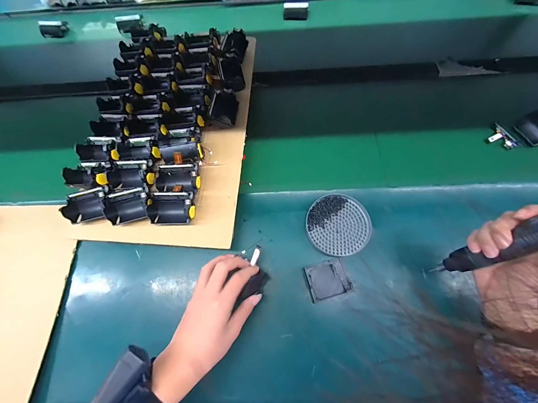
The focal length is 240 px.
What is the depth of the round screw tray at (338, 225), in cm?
44.4
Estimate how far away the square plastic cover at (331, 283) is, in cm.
41.3
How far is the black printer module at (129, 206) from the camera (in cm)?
40.1
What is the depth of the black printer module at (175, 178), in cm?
42.2
